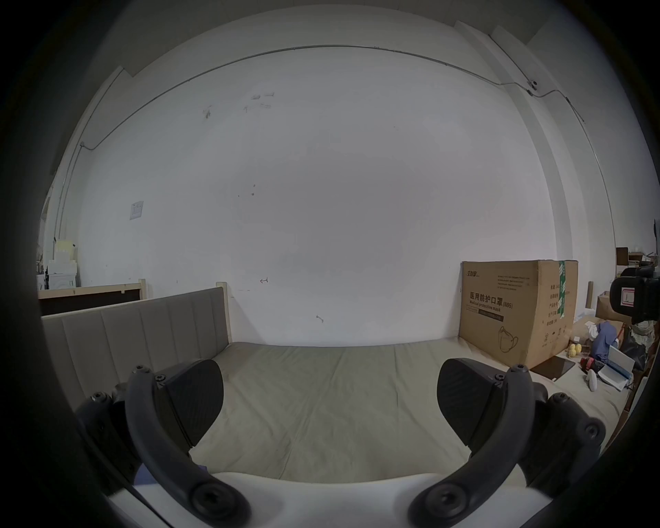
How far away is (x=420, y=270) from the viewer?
1.091m

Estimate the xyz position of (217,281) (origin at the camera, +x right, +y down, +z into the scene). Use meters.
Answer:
(-0.720, 0.109, 1.106)

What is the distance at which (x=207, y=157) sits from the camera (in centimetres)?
112.3

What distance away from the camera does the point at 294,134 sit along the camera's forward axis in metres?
1.111

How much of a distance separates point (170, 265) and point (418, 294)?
170.9 centimetres

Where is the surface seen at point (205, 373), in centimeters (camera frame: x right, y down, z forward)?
(-6.0, 5.2, 7.1)

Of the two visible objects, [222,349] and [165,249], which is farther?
[165,249]

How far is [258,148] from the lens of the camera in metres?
1.115

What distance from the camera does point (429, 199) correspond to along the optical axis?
1.089 meters

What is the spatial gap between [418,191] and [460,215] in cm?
33.7

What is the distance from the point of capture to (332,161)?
110.5 centimetres

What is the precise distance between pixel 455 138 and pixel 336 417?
1.815 meters

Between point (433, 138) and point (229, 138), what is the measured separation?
1489 mm

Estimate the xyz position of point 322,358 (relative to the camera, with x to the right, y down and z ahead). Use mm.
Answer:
(-42, 479, 925)

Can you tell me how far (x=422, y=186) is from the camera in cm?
109.0

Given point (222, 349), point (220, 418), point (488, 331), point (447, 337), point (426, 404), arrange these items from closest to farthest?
1. point (220, 418)
2. point (426, 404)
3. point (488, 331)
4. point (222, 349)
5. point (447, 337)

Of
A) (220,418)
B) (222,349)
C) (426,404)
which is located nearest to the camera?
(220,418)

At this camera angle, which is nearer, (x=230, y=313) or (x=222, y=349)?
(x=222, y=349)

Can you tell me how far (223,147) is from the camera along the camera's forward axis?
3.678 feet

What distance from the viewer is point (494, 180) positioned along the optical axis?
106.8 cm

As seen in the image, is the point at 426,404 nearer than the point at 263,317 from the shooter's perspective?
Yes

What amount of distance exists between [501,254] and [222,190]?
202.1cm

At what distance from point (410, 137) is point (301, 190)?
84.8cm
